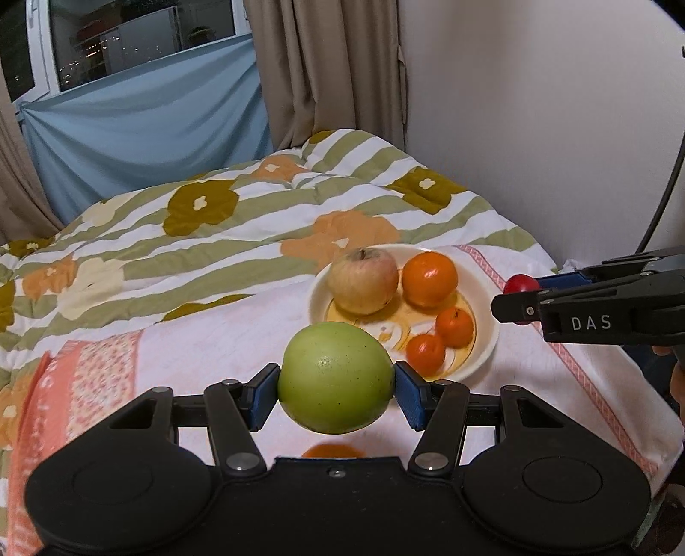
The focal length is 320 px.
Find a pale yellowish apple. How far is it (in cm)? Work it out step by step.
Location: (364, 280)
Edge pixels: (331, 293), (398, 269)
Span in the image = sqrt((398 - 331)^2 + (293 - 269)^2) = 71 px
True span ≈ 7.2 cm
Depth = focal length * true span / span in the image = 320 * 7.2 / 71 = 32.5 cm
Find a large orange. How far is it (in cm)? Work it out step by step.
Location: (430, 279)
Edge pixels: (430, 251), (430, 309)
Span in the image = 309 - 251 = 58 px
True span ≈ 6.2 cm
Depth = focal length * true span / span in the image = 320 * 6.2 / 58 = 34.2 cm
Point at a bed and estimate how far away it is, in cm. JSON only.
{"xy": [180, 239], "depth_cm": 80.5}
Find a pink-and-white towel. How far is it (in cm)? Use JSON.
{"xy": [205, 342], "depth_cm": 33.5}
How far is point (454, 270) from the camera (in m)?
0.33
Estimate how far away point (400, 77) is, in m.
1.15
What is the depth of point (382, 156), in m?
1.02
